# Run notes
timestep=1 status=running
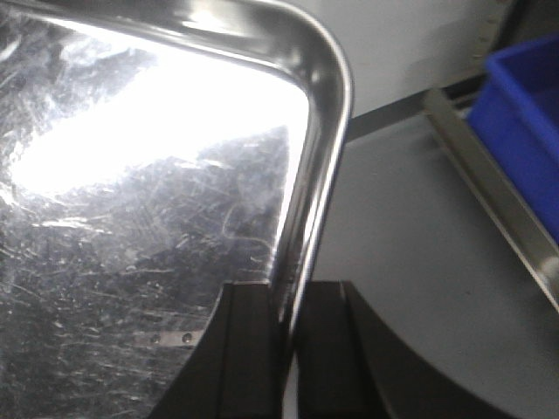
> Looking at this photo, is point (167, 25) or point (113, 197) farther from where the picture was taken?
point (167, 25)
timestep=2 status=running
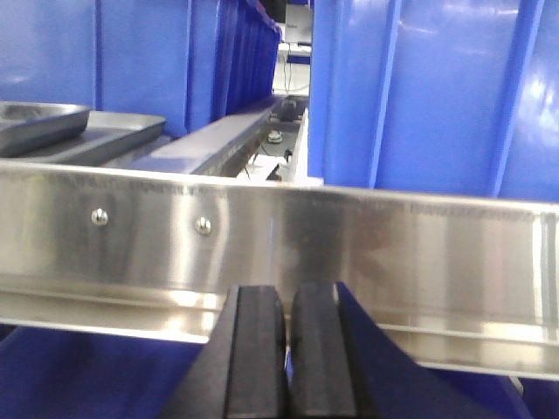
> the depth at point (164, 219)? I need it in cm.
23 centimeters
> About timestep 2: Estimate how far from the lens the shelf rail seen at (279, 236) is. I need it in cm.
23 centimeters
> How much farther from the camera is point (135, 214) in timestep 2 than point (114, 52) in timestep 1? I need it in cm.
8 centimeters
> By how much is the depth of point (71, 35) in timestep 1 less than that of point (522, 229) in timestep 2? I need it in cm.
6 centimeters
